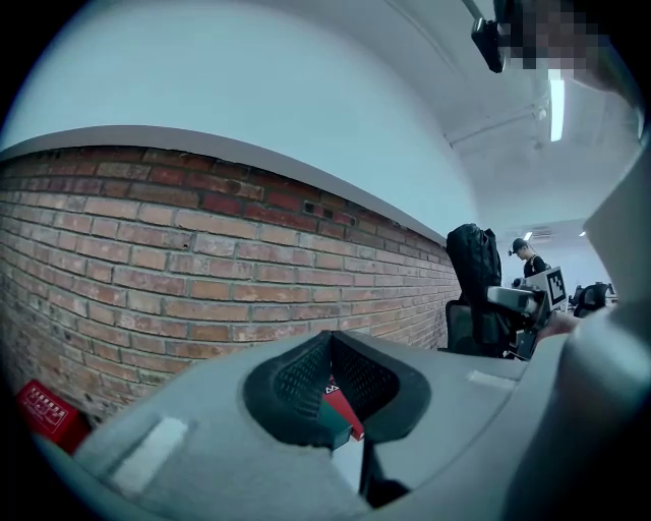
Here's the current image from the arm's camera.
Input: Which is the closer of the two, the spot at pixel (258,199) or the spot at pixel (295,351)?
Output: The spot at pixel (295,351).
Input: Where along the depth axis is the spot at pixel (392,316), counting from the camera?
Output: Approximately 721 millimetres.
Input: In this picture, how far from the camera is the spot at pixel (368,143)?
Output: Approximately 474 millimetres.
